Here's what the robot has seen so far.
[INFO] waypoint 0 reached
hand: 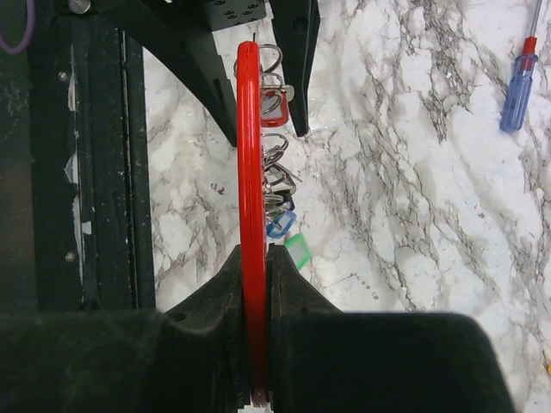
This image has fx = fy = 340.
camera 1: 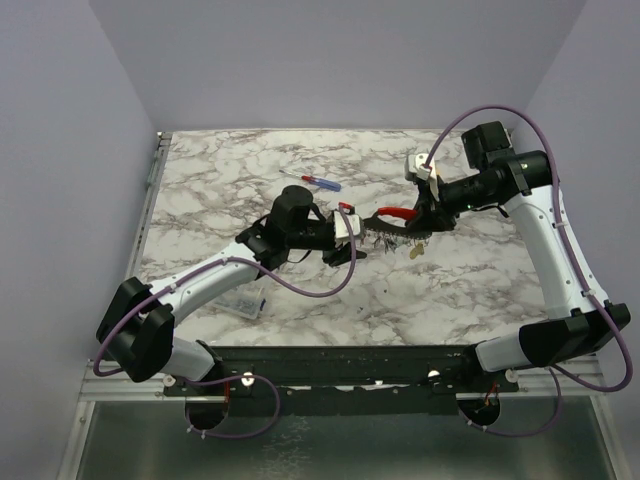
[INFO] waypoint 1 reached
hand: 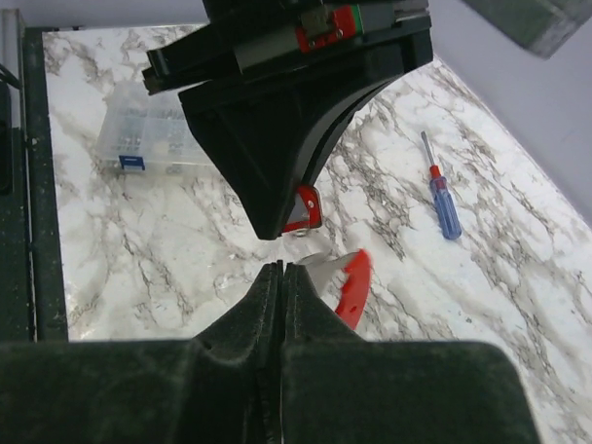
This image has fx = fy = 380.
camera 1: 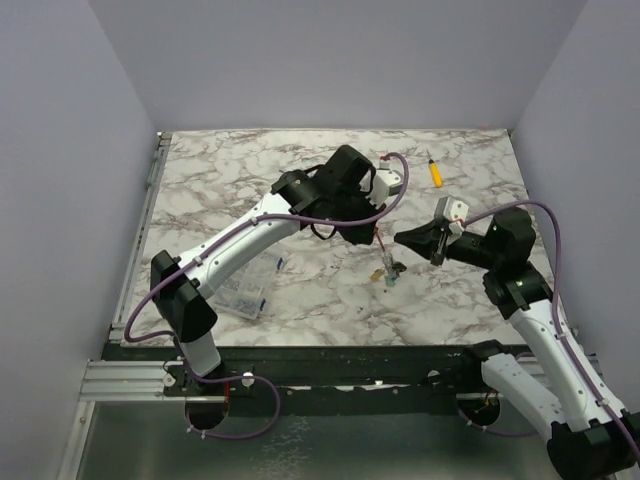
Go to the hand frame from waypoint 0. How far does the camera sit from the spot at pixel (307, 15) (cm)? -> 15.9 cm
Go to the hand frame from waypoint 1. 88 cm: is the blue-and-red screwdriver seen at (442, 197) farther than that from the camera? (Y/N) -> N
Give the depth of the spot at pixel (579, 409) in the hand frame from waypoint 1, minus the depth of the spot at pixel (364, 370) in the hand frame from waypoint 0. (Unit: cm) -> 37.7 cm
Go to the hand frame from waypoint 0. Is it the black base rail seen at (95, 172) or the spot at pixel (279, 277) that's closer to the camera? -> the spot at pixel (279, 277)
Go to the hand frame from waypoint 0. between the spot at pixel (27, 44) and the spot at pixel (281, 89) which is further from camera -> the spot at pixel (27, 44)
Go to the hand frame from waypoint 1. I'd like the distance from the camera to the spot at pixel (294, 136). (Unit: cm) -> 15.3 cm
